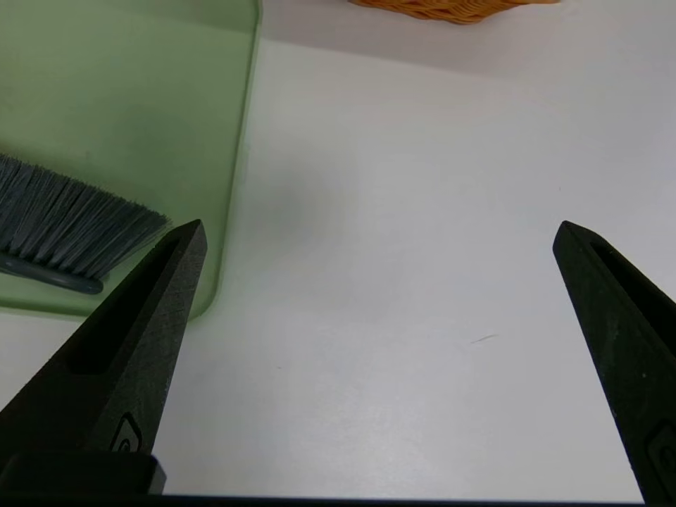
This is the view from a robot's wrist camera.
> From the camera's point of view, which is nearer: the spot at pixel (281, 253) or the spot at pixel (670, 457)?
the spot at pixel (670, 457)
> For this photo, is the spot at pixel (575, 54) or the spot at pixel (654, 451) closer to the camera?
the spot at pixel (654, 451)
> How much is the distance from the spot at pixel (575, 54) to the spot at pixel (404, 393)? Use centimeters. A rough figure will do. Don't use digits.
thirty-one centimetres
> Estimate the true distance between the spot at pixel (281, 253) and the spot at pixel (670, 457). Use centimeters. A rough figure will do. Don't use digits.
twenty-eight centimetres
> From the spot at pixel (26, 150), how far is the spot at pixel (555, 487)? Use centimeters. A rough figure will do. Don't use digits.
forty-six centimetres
> From the camera, how far is the spot at pixel (404, 393)? Use centimeters. A rough figure will do. Don't use digits.
thirty-three centimetres
> The spot at pixel (26, 150) — depth? Use centimeters. A rough figure will do. Don't use digits.
thirty-two centimetres
